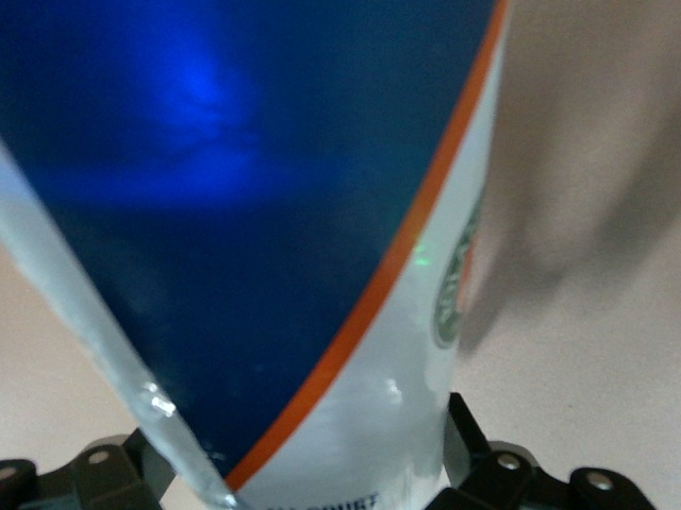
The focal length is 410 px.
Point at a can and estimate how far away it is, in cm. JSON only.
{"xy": [319, 213], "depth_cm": 9.0}
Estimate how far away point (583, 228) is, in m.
0.11
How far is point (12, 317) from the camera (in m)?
0.18
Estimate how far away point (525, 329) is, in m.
0.14
